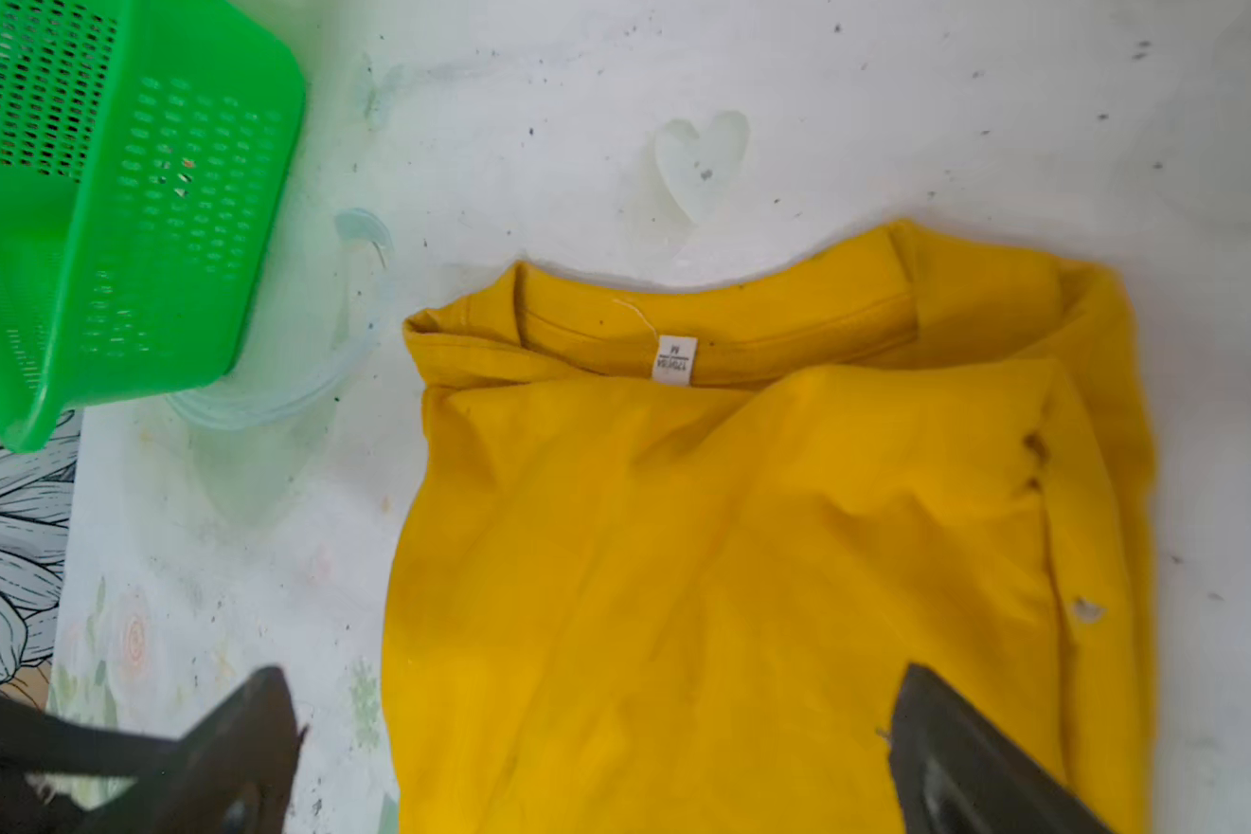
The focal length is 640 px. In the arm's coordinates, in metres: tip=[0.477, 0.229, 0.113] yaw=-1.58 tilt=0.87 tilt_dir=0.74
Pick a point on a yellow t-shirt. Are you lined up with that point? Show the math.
Yellow t-shirt: at (681, 568)
Going straight down, the gripper lands at: (791, 586)
Gap right in the image ≈ -0.026 m
Gap up in the image ≈ 0.003 m
Image right, in the arm's axes = (cos(yaw), sin(yaw)) = (cos(-1.58), sin(-1.58)) = (-0.009, -1.000)
Image up, in the arm's axes = (-sin(yaw), cos(yaw)) = (1.000, -0.009)
Move = gap right × image right + gap up × image up = -0.026 × (-0.009, -1.000) + 0.003 × (1.000, -0.009) = (0.003, 0.026) m
Goal = tip + move = (0.477, 0.229) + (0.003, 0.026) = (0.480, 0.255) m
Length of the move = √(0.003² + 0.026²) = 0.026 m
Lined up (within 0.02 m)? 0.026 ≥ 0.02, so no
